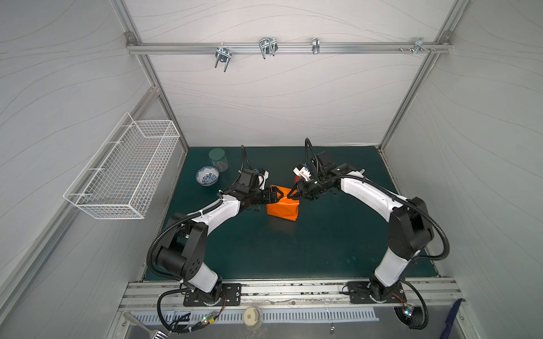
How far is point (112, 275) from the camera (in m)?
0.702
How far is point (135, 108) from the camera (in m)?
0.829
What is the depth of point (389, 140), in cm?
121.6
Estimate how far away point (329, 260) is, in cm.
83.6
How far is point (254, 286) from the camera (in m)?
0.780
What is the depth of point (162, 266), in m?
0.461
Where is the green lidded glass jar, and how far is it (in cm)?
(217, 156), 105.6 cm
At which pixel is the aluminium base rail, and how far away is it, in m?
(135, 294), 0.764 m
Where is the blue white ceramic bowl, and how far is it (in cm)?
(207, 175), 109.5 cm
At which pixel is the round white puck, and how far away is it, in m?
(251, 314), 0.620 m
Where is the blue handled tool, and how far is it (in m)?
(449, 322), 0.703 m
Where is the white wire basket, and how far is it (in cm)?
(115, 182), 68.2 cm
